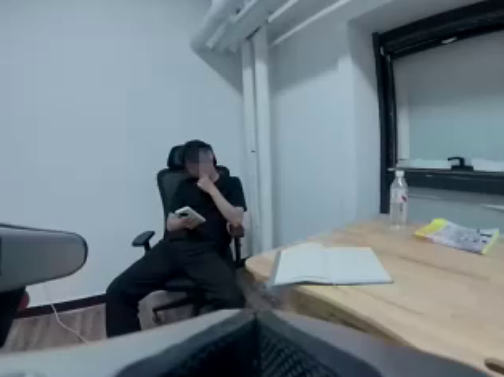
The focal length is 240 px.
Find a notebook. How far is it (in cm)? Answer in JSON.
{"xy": [331, 267], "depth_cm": 64.2}
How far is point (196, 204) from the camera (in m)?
1.503
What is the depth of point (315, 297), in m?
0.529
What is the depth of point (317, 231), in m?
1.684
